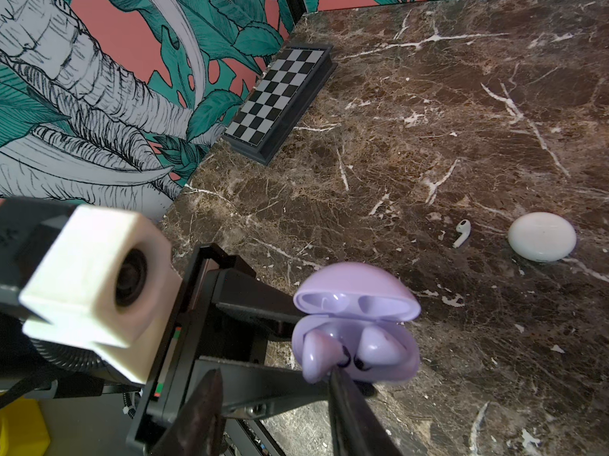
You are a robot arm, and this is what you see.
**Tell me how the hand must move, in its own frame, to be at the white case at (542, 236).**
0.276 m right, 0.029 m down and 0.167 m forward

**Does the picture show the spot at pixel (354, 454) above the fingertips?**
no

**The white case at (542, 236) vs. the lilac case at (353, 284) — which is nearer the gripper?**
lilac case

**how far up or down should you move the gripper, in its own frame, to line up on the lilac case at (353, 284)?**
0.027 m up

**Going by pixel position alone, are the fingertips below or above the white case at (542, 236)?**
below

